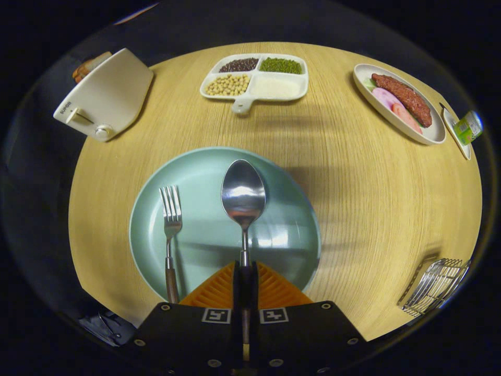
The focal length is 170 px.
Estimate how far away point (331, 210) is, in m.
0.17
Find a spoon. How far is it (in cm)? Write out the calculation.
Position in the image: (243, 189)
Edge pixels: (226, 213), (261, 213)
Apparent size = 261 - 226 = 35 px
Physical size: about 3.3 cm
Depth = focal length * physical size / apparent size = 170 * 3.3 / 35 = 16.0 cm
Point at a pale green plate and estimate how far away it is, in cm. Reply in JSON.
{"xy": [285, 235], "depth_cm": 16.4}
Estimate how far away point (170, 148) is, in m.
0.22
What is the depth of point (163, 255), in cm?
18.1
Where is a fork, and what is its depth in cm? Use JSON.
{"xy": [169, 191], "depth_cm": 18.9}
